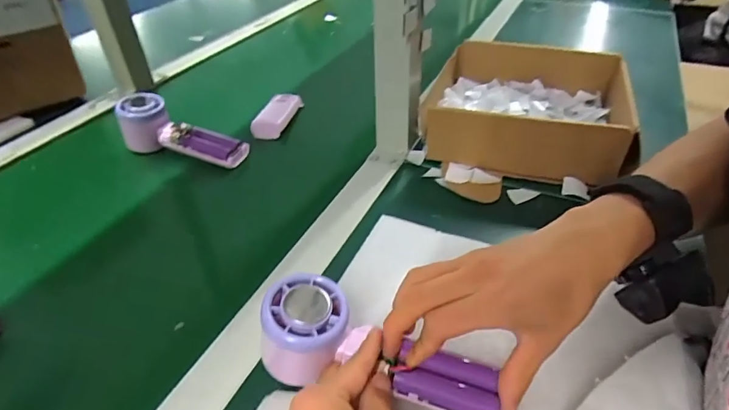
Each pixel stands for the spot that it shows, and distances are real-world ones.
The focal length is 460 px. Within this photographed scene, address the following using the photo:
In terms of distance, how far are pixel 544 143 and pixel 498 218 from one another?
91 mm

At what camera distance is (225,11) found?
135.5 cm

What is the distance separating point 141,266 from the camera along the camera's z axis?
0.766 meters

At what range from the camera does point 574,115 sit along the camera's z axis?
58.0cm

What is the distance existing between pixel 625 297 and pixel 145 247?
704 mm

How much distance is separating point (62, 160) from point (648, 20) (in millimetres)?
1070

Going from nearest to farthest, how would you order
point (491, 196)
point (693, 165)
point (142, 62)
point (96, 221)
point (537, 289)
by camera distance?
point (537, 289) < point (693, 165) < point (491, 196) < point (96, 221) < point (142, 62)

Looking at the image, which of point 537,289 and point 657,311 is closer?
point 537,289

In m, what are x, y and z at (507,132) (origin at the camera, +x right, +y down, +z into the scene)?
(0.145, -0.073, 0.468)

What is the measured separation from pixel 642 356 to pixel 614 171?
0.219 metres

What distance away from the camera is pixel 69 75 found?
25.49 inches

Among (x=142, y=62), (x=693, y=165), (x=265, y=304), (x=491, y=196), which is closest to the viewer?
(x=265, y=304)

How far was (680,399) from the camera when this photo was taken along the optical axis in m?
0.279

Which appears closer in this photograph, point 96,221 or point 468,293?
point 468,293

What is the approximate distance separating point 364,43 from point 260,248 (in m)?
0.428

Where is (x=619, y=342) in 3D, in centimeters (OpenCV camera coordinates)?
(19.2, 10.3, 34.5)

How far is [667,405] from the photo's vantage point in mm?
276

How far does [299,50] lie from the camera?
3.295 ft

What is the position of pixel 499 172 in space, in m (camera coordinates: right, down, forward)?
(0.147, -0.035, 0.501)

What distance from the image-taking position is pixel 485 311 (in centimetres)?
26.4

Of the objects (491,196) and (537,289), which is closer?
(537,289)

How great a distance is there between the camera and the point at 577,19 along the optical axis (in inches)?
41.27

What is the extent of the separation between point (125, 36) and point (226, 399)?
1.869 ft
